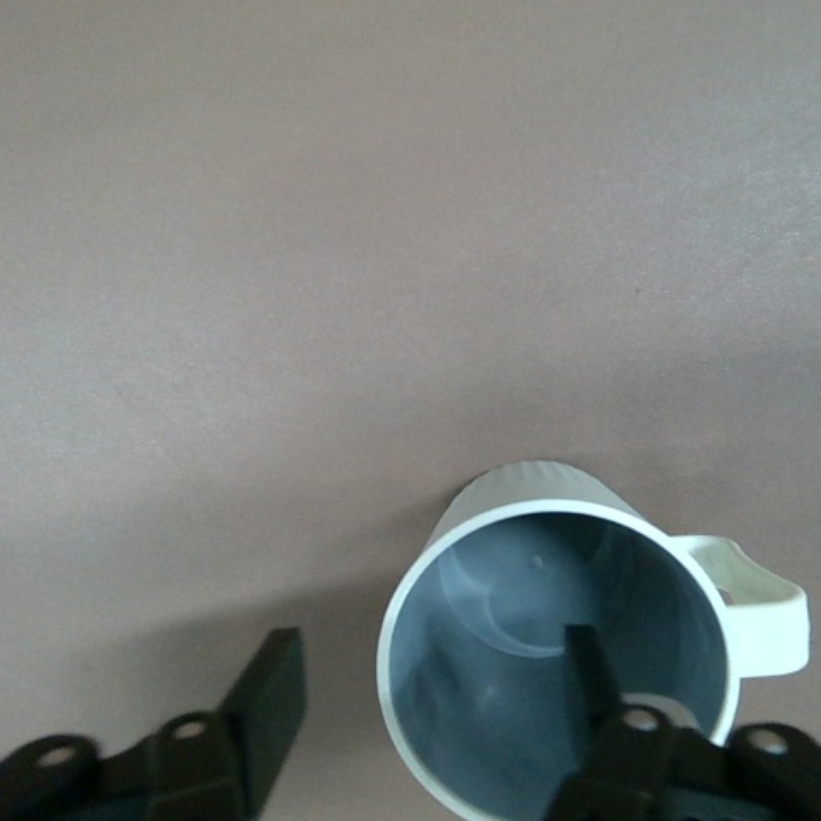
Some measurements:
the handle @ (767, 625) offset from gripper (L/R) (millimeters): 85 right
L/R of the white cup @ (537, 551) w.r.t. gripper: right
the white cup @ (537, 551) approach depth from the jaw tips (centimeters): 7.4
